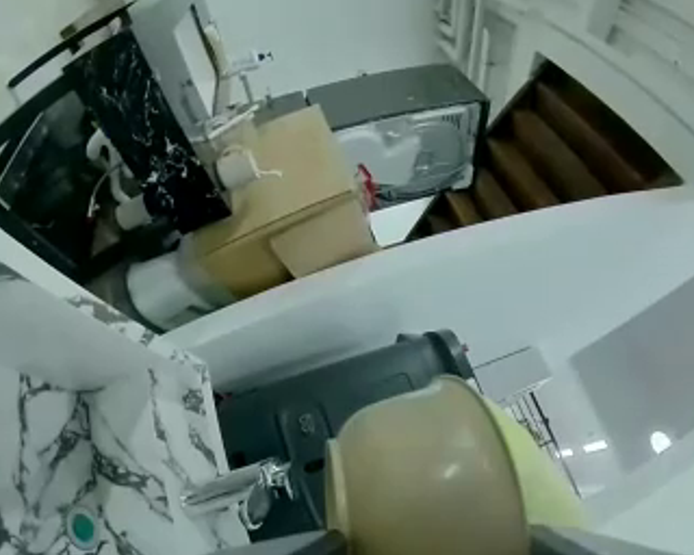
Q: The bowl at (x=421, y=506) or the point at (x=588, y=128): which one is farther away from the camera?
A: The point at (x=588, y=128)
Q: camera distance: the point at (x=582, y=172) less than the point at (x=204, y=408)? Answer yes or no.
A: No
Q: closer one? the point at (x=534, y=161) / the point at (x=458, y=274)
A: The point at (x=458, y=274)
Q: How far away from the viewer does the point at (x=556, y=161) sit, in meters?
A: 1.95 m
